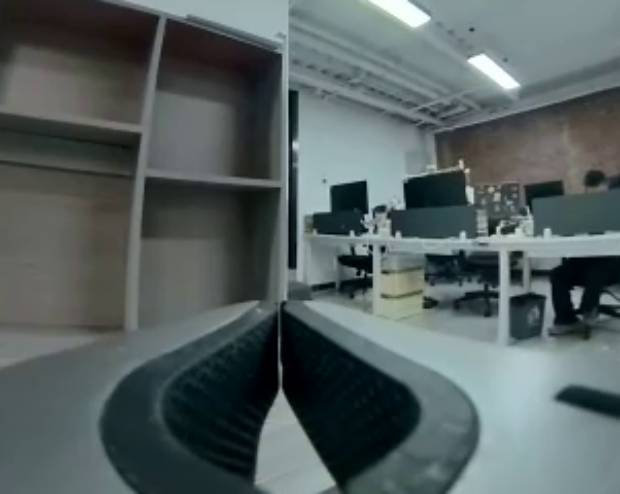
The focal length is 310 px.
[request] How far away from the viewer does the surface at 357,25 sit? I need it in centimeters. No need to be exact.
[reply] approx. 252 cm
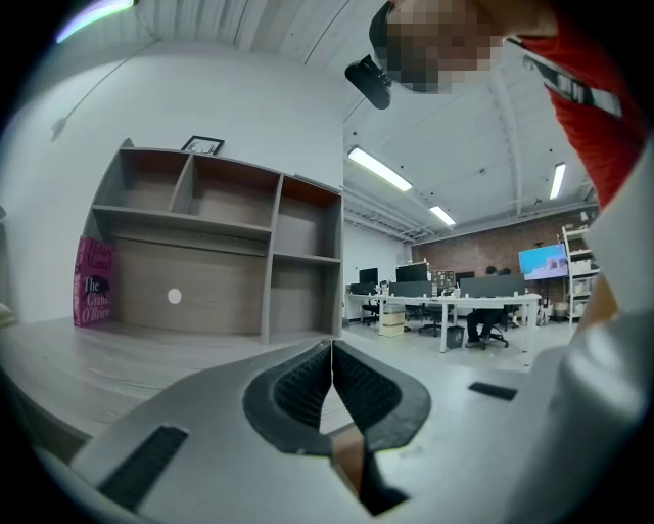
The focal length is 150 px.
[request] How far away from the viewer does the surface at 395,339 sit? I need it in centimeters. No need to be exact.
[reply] approx. 250 cm
